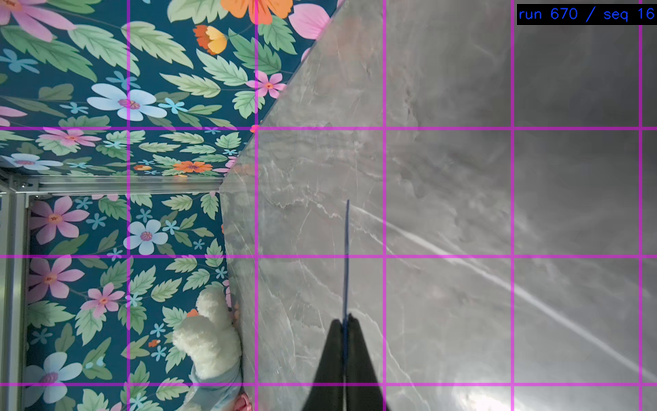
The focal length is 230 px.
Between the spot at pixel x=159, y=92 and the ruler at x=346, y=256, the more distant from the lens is the spot at pixel x=159, y=92.
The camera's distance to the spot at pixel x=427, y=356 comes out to 17cm.
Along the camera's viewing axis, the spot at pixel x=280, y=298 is 38cm out.
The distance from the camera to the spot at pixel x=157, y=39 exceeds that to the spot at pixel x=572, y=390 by 15cm.
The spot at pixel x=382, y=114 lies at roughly 20cm from the camera.
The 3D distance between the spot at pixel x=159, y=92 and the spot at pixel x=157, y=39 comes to 10cm.
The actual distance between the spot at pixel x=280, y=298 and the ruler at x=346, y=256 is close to 20cm.
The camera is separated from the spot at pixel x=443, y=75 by 16cm.
